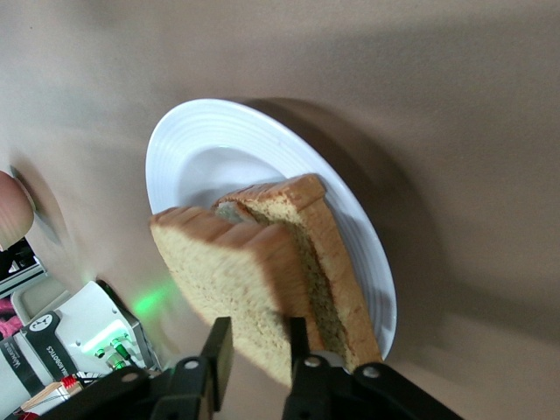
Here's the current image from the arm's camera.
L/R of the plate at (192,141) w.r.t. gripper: left
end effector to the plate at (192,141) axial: 0.07 meters
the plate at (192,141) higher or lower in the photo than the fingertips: higher
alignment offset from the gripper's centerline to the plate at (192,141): 0.05 meters left; 0.10 meters up
